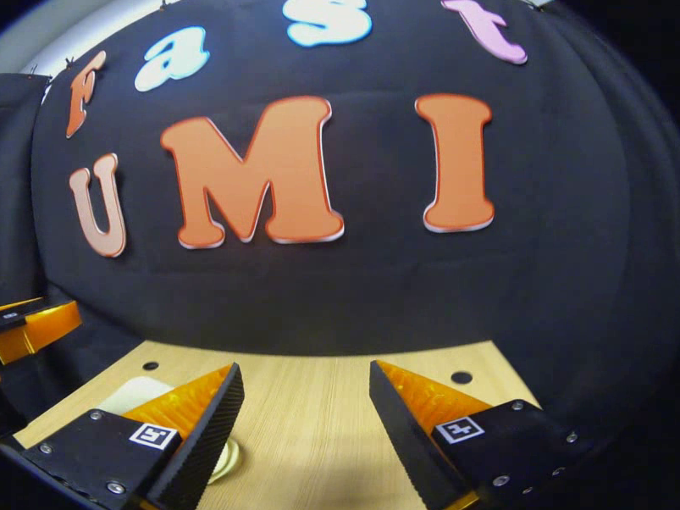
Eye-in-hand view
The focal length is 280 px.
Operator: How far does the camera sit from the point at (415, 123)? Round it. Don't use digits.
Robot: forty-two centimetres
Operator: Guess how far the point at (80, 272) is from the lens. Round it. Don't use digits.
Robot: fifty-seven centimetres
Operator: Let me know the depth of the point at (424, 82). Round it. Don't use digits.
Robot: thirty-nine centimetres
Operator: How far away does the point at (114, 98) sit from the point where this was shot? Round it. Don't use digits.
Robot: thirty-nine centimetres
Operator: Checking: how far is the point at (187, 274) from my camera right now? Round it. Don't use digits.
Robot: fifty-six centimetres
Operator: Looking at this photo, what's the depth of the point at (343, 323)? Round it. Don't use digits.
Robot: fifty-nine centimetres
